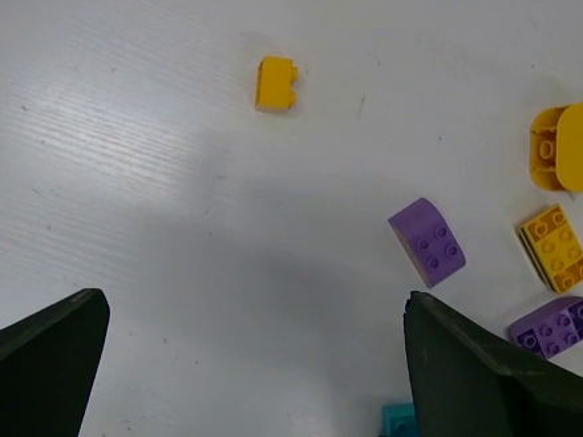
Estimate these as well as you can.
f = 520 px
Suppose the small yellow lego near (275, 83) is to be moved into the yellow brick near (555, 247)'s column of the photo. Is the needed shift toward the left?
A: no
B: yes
A
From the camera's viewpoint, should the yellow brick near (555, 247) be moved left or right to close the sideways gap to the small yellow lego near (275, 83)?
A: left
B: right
A
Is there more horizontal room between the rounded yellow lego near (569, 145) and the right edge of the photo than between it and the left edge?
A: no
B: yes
A
